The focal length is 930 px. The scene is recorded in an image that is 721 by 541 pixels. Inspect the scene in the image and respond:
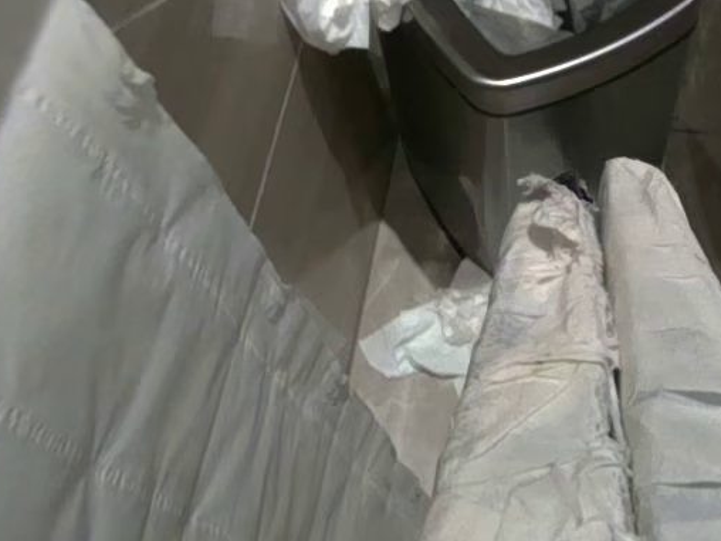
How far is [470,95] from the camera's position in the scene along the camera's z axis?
55.4 cm

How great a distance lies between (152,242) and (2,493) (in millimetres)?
65

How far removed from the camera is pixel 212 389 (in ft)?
0.841

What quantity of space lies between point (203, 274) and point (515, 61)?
1.170 feet

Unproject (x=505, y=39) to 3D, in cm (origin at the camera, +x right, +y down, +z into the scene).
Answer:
(9.6, -15.1, 59.1)

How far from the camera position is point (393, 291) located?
2.684ft

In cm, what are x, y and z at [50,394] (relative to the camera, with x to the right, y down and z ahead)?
(-5.6, 2.3, 18.3)

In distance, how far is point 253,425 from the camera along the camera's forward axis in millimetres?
288

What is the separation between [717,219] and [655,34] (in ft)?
1.082

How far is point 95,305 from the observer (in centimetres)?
19.5

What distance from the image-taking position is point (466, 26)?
1.862ft

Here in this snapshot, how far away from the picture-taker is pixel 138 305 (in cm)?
21.2

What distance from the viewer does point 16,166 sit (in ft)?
0.571

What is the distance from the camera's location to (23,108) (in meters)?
0.177

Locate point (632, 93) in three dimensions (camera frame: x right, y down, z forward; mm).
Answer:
(182, -119, 593)

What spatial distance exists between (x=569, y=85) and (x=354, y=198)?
25.1 cm

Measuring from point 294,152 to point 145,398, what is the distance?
405 mm

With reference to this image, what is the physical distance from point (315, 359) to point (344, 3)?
0.306 m
